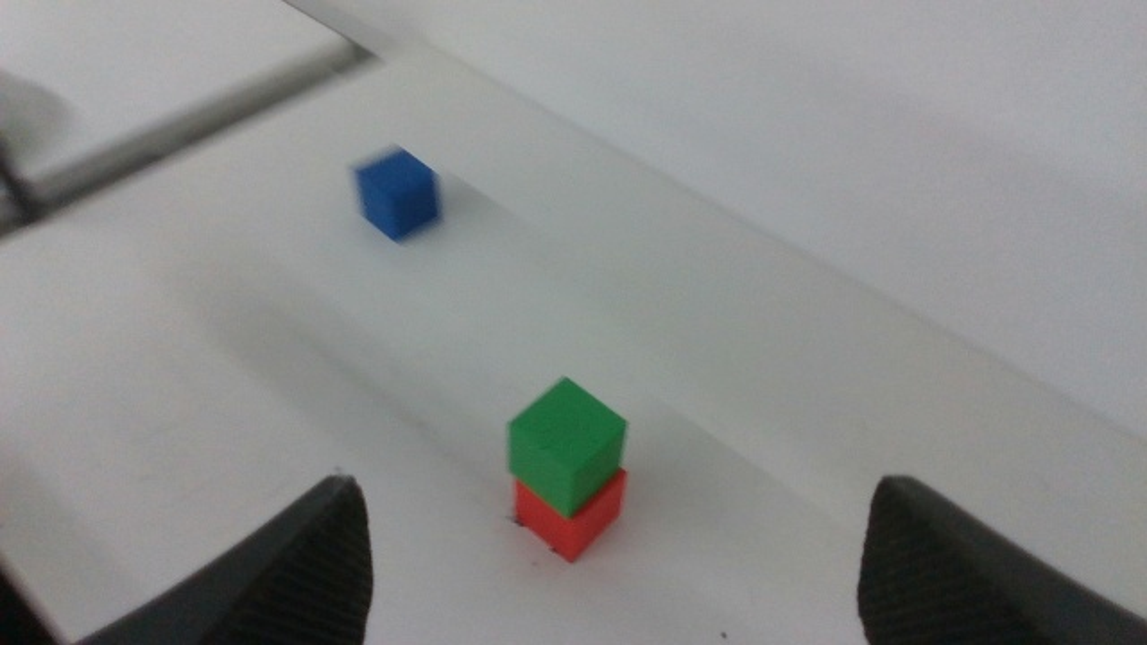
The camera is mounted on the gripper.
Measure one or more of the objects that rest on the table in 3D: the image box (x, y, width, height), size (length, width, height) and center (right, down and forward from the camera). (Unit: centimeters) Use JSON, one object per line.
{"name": "red cube", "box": [514, 469, 113, 94], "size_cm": [6.6, 3.4, 5.5], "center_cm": [-0.2, 12.5, 50.8]}
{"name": "blue cube", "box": [355, 149, 84, 93], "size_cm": [4.9, 4.7, 5.4], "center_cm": [-14.8, -10.5, 68.9]}

